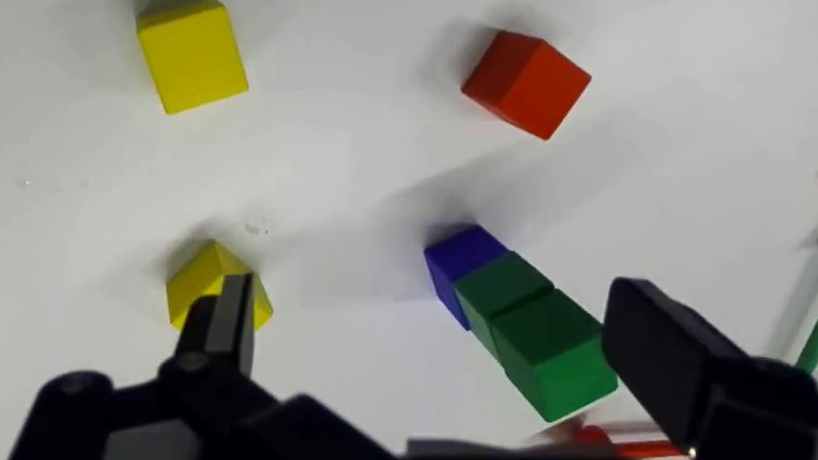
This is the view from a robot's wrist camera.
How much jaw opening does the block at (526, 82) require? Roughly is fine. I'd estimate 66 millimeters.
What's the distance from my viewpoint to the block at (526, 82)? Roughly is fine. Around 431 millimeters.
